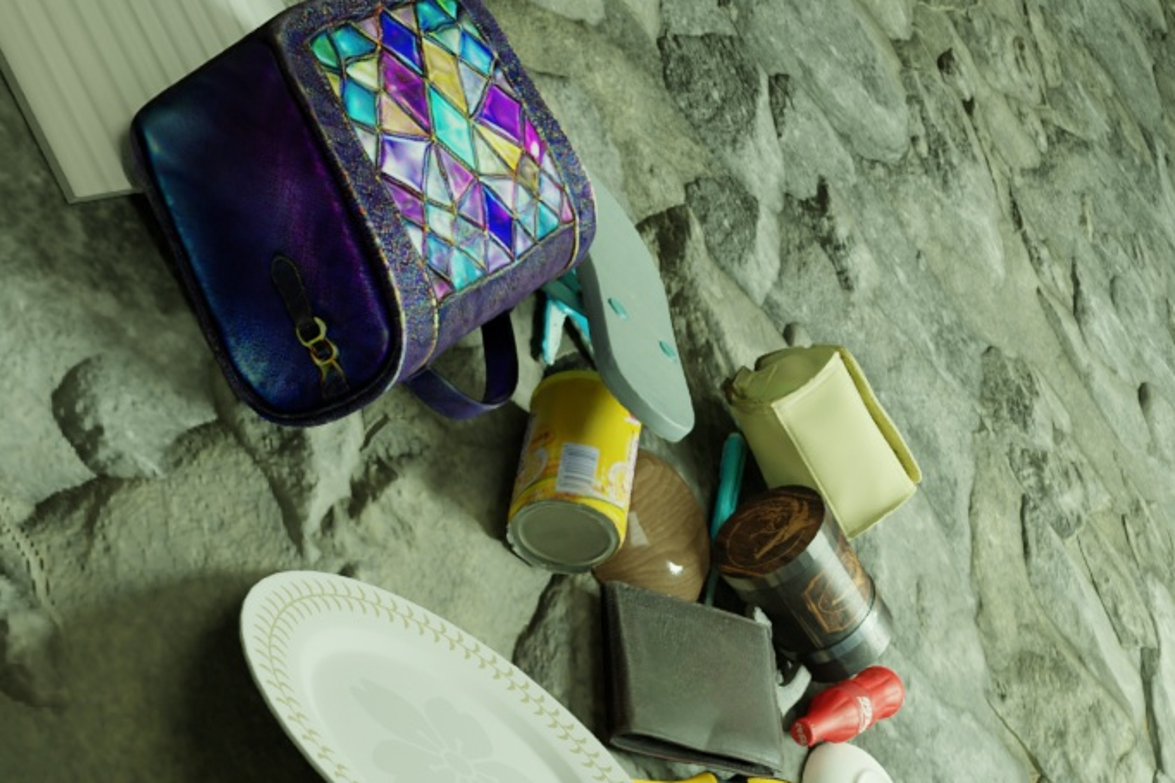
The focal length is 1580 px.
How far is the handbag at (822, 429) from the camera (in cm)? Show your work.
Edges: (767, 353), (874, 525)
True size ≈ 13.7 cm
Size in pixels = √((874 − 767)² + (525 − 353)²) = 203 px
Depth = focal length × true size / size in pixels = 1580 × 13.7 / 203 = 106.6 cm
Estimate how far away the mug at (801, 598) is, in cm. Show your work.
Edges: (748, 499), (853, 676)
True size ≈ 13.1 cm
Size in pixels = √((853 − 748)² + (676 − 499)²) = 206 px
Depth = focal length × true size / size in pixels = 1580 × 13.1 / 206 = 100.5 cm
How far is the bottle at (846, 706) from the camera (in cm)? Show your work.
Edges: (792, 738), (900, 677)
True size ≈ 8.2 cm
Size in pixels = √((900 − 792)² + (738 − 677)²) = 124 px
Depth = focal length × true size / size in pixels = 1580 × 8.2 / 124 = 104.5 cm
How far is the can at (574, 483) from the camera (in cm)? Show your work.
Edges: (596, 371), (556, 572)
True size ≈ 11.8 cm
Size in pixels = √((596 − 556)² + (572 − 371)²) = 205 px
Depth = focal length × true size / size in pixels = 1580 × 11.8 / 205 = 90.9 cm
